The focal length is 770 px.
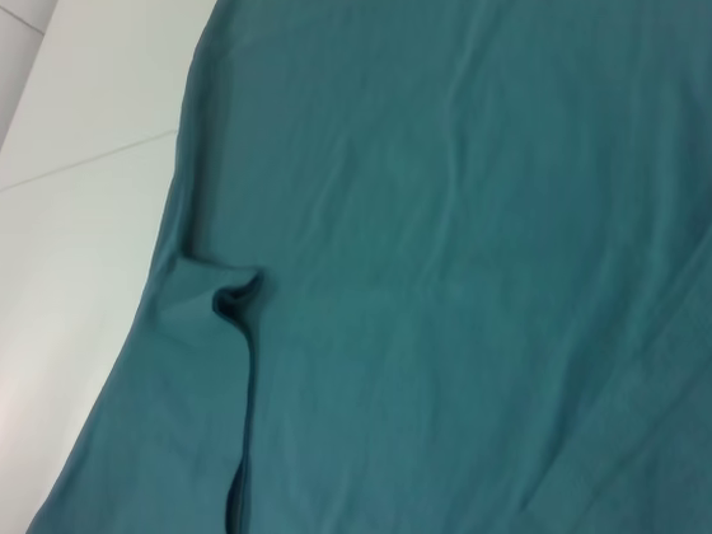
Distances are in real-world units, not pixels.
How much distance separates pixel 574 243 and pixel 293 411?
0.541ft

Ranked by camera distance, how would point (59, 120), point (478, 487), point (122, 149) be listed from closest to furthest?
1. point (478, 487)
2. point (122, 149)
3. point (59, 120)

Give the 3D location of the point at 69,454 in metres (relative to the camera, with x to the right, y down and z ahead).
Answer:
(-0.183, 0.120, 0.497)

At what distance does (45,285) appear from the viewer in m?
0.638

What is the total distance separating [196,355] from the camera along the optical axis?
17.94 inches

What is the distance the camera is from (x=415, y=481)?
0.328m

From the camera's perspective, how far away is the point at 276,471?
0.384 meters

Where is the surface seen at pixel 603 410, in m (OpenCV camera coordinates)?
(0.091, 0.053, 0.284)

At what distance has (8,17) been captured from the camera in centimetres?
87.6

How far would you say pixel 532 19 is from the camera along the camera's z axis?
15.22 inches

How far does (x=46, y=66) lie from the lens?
2.775 ft

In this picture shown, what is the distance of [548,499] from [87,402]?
0.346 metres

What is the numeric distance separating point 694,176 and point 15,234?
61.3cm

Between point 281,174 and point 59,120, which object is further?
point 59,120

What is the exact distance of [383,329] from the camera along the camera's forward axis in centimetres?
37.2

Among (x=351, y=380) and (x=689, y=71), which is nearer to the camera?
(x=689, y=71)

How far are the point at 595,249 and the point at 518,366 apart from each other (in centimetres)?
5.7

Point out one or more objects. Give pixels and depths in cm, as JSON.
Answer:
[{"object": "folded sleeve", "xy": [198, 412], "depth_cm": 43.7}, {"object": "blue shirt", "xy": [499, 193], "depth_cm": 35.7}]
